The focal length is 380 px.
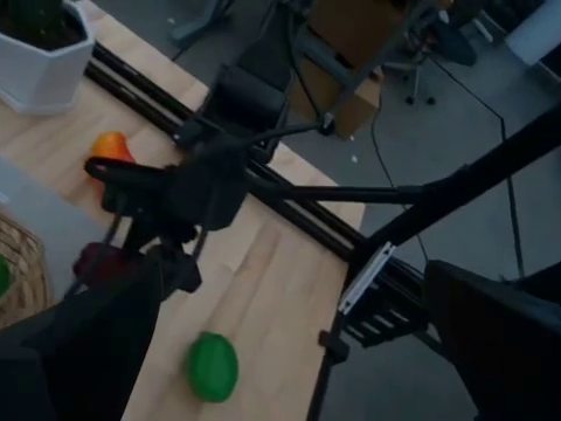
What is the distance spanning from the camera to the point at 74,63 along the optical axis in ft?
1.754

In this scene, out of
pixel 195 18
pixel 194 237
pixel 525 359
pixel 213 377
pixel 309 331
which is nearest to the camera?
pixel 525 359

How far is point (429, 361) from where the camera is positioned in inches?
81.73

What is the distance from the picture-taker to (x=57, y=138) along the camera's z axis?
58.1 cm

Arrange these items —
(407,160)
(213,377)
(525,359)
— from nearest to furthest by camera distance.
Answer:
1. (525,359)
2. (213,377)
3. (407,160)

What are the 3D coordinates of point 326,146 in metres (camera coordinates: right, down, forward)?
(0.301, -0.420, 2.525)

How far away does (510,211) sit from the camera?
3.480 metres

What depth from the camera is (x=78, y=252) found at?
50.9 centimetres

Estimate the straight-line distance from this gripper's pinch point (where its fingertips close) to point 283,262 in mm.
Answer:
590

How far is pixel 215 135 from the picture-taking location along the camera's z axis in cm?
34.3

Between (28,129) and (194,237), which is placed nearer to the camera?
(194,237)

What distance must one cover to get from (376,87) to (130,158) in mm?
2383

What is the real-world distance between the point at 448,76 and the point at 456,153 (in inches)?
56.72

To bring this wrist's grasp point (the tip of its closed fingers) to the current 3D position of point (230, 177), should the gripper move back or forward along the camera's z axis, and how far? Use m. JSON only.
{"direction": "forward", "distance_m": 0.204}

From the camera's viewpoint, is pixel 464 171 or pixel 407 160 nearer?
pixel 464 171

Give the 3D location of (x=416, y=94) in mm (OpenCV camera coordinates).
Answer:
(1304, -1118, 3702)

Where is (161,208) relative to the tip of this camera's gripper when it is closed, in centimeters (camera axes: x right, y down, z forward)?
(-12.6, -2.2, 27.2)

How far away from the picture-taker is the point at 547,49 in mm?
5012

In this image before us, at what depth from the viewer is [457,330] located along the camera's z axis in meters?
0.093

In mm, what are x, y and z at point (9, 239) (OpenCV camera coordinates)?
(-349, 37, 467)

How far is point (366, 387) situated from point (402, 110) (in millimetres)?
2469

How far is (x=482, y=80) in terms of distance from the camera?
15.823ft

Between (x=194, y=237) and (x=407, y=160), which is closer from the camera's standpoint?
(x=194, y=237)

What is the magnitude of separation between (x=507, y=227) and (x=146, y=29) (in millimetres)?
3182

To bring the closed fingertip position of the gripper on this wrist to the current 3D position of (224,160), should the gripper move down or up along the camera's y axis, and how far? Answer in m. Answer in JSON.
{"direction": "up", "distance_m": 0.061}

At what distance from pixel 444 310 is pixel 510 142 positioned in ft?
1.688

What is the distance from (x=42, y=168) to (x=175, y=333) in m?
0.313
